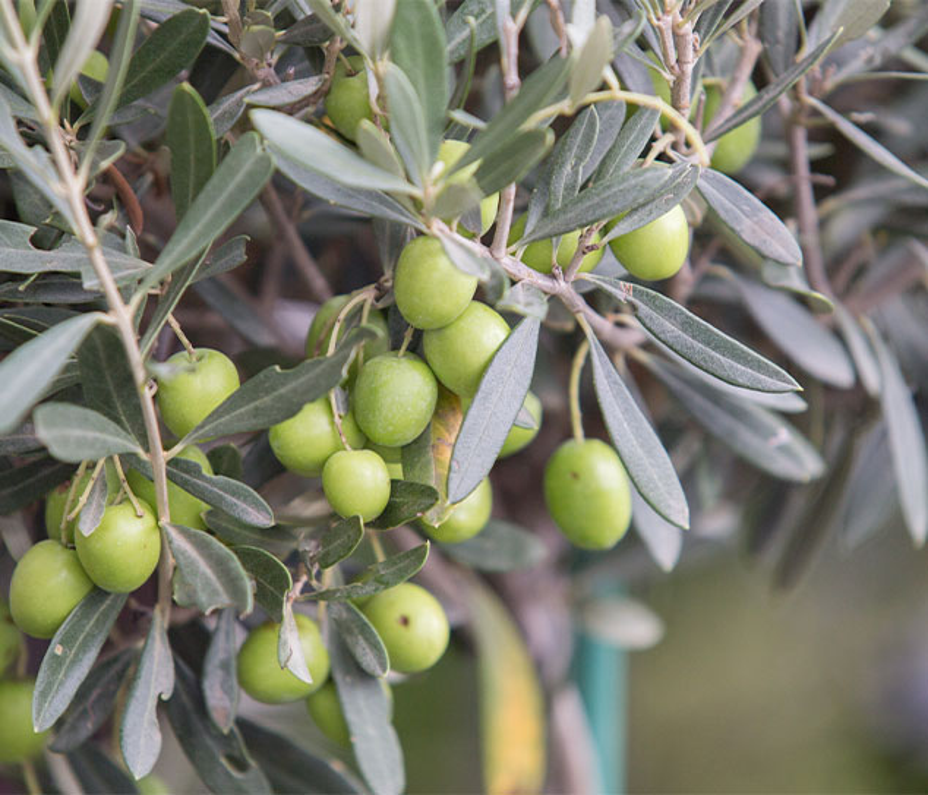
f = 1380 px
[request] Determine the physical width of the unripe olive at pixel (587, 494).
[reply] ~17 millimeters.
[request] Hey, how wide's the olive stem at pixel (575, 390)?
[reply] ~2 millimeters.
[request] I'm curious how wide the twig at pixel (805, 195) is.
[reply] ~5 millimeters.
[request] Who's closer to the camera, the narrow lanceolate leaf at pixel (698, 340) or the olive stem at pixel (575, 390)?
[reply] The narrow lanceolate leaf.
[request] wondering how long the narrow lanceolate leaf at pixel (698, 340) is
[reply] ~42 millimeters.
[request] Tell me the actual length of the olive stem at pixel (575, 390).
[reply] ~22 millimeters.
